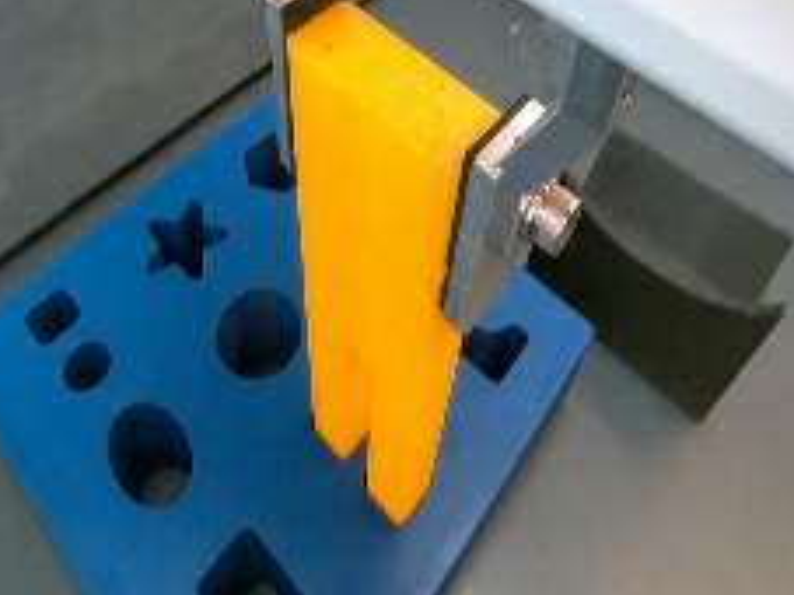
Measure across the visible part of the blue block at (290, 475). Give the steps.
Real size ≈ 23.6 cm
Opposite edges: (14, 294), (450, 580)
Apparent size = √((450 − 14)² + (580 − 294)²) = 521 px
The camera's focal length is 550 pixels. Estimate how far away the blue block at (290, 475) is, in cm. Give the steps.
Depth = focal length × real size / apparent size = 550 × 23.6 / 521 = 24.9 cm
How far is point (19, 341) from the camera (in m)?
0.265
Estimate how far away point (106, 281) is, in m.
0.283
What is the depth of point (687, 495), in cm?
28.4
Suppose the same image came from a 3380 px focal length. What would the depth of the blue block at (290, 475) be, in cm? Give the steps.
Depth = focal length × real size / apparent size = 3380 × 23.6 / 521 = 153.1 cm
